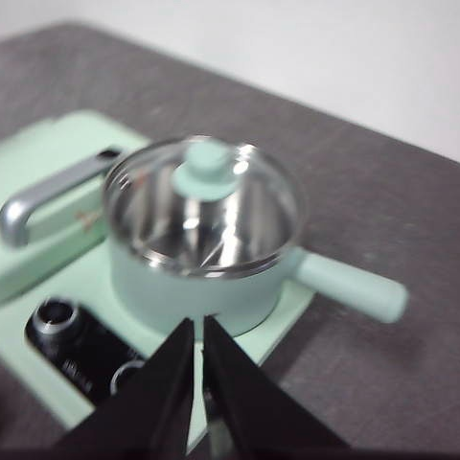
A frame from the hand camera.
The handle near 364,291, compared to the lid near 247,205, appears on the right side in the image.
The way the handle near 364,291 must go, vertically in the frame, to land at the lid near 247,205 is up.
